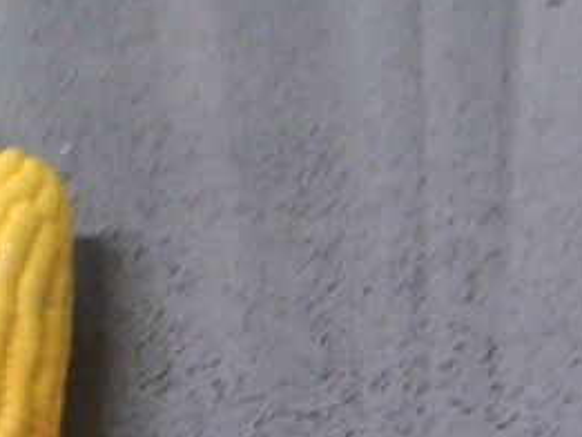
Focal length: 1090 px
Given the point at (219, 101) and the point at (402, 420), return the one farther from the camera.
The point at (219, 101)
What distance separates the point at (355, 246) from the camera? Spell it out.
Thirty-seven centimetres
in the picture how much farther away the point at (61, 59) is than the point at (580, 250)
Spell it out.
Sixteen centimetres
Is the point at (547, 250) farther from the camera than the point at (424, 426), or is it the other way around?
The point at (547, 250)
